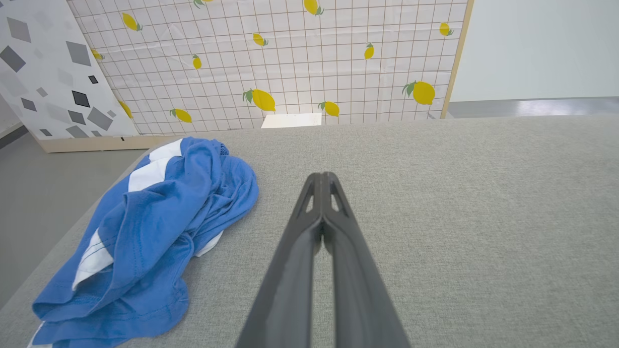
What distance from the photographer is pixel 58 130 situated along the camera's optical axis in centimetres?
103.3

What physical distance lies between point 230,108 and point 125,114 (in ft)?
1.46

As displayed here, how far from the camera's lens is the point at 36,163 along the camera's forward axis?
110.1 cm

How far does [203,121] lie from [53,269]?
0.80m

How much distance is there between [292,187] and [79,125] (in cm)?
122.0

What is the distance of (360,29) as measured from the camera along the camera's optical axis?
739 millimetres

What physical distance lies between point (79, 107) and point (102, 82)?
0.19 meters

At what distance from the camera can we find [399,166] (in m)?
0.32

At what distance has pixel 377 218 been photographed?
255 mm

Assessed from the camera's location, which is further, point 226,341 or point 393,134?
point 393,134

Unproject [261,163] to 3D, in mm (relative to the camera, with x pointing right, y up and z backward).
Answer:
(-69, 16, -350)

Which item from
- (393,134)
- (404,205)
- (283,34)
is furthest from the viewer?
(283,34)

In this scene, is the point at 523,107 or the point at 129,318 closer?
the point at 129,318

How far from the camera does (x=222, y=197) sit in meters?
0.24

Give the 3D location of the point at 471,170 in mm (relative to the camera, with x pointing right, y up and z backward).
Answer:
(199, 5, -298)

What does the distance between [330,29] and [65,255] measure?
79.8 centimetres

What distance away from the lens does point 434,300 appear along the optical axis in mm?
193

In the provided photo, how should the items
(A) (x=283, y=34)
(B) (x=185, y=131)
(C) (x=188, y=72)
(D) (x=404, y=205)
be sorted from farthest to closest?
(B) (x=185, y=131), (C) (x=188, y=72), (A) (x=283, y=34), (D) (x=404, y=205)

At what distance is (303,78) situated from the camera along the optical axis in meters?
0.85

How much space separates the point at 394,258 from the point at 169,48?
0.94 m

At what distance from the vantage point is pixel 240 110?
941 mm

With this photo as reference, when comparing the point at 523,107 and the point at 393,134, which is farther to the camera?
the point at 523,107

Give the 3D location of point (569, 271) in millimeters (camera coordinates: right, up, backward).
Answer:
(219, -83, -197)
